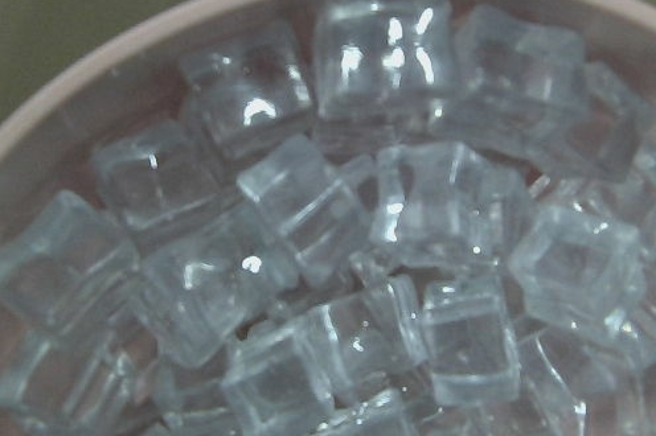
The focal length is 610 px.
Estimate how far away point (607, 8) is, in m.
0.104
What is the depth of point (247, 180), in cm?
13.4
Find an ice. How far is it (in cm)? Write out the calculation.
Location: (467, 330)
Endpoints: (428, 349), (514, 335)
Apparent size = √((514 - 428)² + (349 - 335)²) = 87 px
True size ≈ 2.1 cm
Depth = focal length · true size / apparent size = 610 · 2.1 / 87 = 14.7 cm
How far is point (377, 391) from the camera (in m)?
0.153
